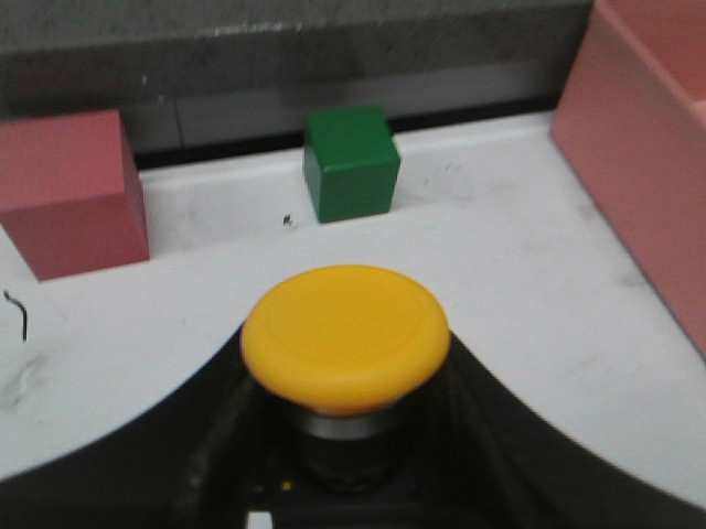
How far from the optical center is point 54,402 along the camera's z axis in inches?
10.35

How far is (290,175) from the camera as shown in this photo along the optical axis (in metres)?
0.363

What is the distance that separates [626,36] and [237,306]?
0.268 meters

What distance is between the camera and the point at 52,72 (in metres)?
0.283

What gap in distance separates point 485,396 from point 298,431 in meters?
0.033

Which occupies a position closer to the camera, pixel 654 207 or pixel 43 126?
pixel 43 126

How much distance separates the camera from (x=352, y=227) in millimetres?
343

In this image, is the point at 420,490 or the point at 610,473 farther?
the point at 420,490

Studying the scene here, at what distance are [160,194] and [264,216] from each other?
6.7cm

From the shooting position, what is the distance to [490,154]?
15.45 inches

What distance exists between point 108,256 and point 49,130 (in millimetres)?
72

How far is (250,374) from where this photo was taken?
0.096 m

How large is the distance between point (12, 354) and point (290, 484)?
0.774ft

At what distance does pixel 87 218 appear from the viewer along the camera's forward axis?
10.82 inches

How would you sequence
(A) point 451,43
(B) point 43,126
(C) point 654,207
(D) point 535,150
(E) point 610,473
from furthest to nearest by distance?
(D) point 535,150 → (A) point 451,43 → (C) point 654,207 → (B) point 43,126 → (E) point 610,473

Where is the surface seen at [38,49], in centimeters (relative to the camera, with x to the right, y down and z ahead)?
(-15.7, -9.5, 27.1)

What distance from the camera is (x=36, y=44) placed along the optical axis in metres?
0.270

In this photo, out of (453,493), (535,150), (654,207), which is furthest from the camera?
(535,150)

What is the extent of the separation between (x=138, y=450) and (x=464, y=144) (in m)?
0.357

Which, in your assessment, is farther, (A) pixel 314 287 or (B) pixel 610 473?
(A) pixel 314 287

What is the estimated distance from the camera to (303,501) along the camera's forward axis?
10.0cm

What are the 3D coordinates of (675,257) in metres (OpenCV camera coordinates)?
(0.182, 0.010, 0.309)

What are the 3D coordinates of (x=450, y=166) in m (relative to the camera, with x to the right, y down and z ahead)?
(0.068, -0.052, 0.383)
